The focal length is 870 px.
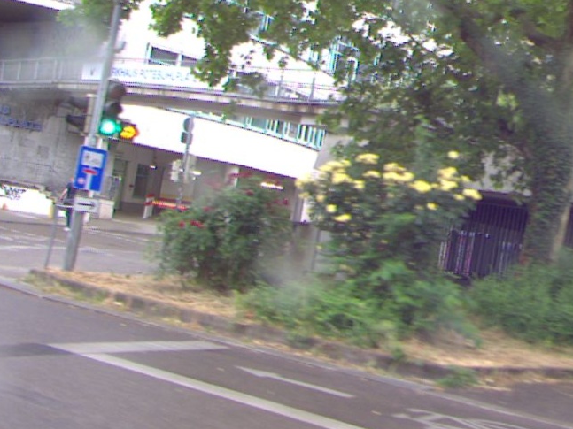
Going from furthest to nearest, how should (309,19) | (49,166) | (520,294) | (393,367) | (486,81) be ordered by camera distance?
(49,166), (309,19), (486,81), (520,294), (393,367)

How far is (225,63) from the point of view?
18847mm

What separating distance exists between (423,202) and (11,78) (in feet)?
130

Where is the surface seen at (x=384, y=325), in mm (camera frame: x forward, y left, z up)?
(9927, -1112, -1223)

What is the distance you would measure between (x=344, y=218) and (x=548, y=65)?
356 inches

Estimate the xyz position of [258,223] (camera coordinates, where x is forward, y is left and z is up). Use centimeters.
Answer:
(1337, 36, -14)

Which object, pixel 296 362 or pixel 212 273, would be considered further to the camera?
pixel 212 273

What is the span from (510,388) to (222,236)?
577 centimetres

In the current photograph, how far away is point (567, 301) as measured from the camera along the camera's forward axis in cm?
1229

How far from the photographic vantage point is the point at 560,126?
14999 millimetres

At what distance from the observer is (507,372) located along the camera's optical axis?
938 cm

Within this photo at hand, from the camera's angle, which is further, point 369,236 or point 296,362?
point 369,236

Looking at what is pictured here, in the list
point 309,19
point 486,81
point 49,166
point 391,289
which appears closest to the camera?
point 391,289

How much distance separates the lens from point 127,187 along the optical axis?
53.5m

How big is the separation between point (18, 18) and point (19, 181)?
321 inches

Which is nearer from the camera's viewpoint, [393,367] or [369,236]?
[393,367]

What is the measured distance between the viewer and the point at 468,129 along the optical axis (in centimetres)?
1686

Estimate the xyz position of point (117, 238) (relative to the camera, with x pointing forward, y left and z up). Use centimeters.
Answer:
(3298, 565, -83)

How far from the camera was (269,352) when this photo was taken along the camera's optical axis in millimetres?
10002

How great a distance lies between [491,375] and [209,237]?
210 inches

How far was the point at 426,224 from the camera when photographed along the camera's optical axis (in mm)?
10518

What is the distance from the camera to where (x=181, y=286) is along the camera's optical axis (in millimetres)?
15045

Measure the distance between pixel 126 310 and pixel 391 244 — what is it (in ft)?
12.5
